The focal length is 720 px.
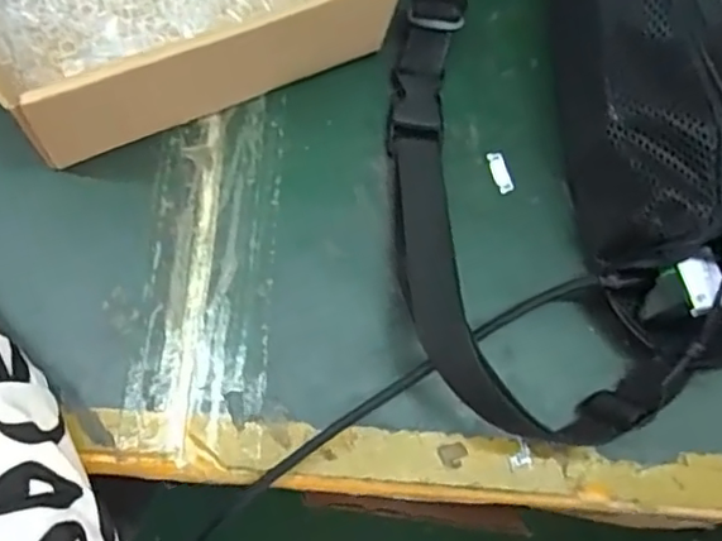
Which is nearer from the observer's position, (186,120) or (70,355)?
(70,355)

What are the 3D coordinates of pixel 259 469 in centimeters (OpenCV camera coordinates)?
(-4.9, 9.6, 34.6)

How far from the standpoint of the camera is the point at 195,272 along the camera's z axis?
368mm

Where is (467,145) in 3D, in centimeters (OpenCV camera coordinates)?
(5.9, -7.0, 41.0)

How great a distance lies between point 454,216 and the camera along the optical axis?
396 mm

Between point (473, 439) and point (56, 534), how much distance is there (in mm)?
198

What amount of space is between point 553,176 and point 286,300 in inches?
6.60

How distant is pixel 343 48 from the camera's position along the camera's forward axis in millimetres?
383

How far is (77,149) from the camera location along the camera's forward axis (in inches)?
14.20

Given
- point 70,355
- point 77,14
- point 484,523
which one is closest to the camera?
point 70,355

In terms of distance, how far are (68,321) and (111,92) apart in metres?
0.11

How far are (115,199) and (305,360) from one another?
0.13m

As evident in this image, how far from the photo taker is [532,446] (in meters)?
0.37

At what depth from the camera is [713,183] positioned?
0.36 m

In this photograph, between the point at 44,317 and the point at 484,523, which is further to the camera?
the point at 484,523

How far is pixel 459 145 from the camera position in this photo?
409 mm

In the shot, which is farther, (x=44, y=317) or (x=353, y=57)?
(x=353, y=57)

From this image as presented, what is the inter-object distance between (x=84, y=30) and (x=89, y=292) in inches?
5.65

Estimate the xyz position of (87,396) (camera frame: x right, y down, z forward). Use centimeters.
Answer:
(-13.0, 6.0, 34.0)

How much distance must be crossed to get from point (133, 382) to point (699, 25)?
0.33 meters

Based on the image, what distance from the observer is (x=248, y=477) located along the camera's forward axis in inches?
13.58

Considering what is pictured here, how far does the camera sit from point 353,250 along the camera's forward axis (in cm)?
38.5

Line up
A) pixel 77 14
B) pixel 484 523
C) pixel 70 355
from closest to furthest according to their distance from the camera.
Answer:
pixel 70 355, pixel 77 14, pixel 484 523
